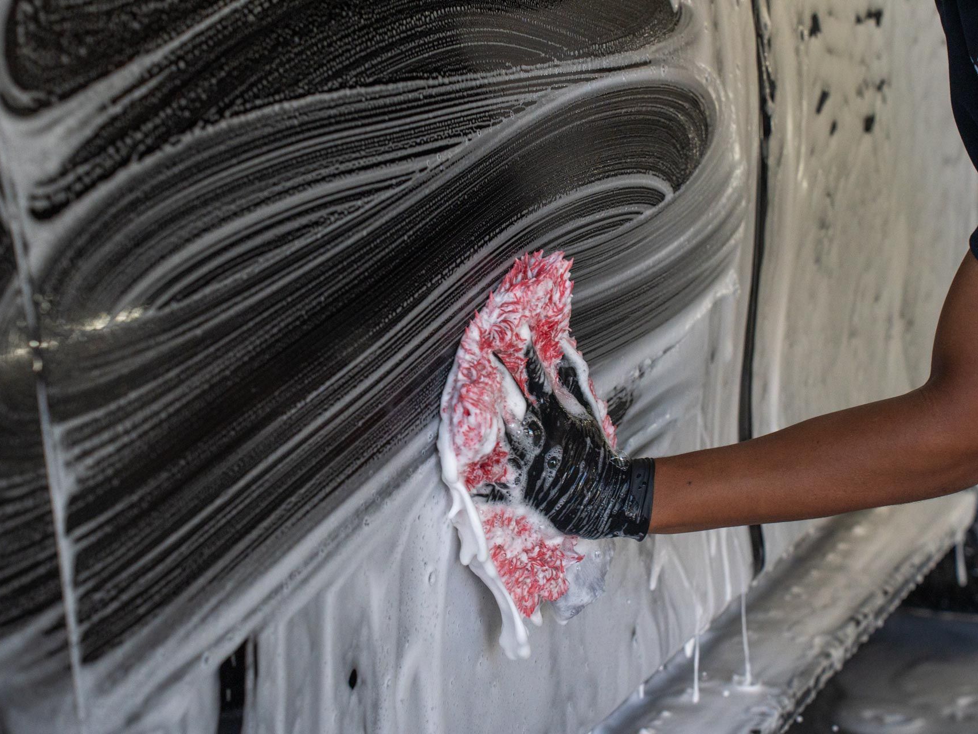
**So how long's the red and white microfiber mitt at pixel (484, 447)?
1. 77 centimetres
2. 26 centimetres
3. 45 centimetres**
2.

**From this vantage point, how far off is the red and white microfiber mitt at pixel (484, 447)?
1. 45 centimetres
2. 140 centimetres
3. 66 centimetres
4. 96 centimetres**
4.

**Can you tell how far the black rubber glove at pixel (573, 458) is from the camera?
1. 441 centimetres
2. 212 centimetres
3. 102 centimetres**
3.

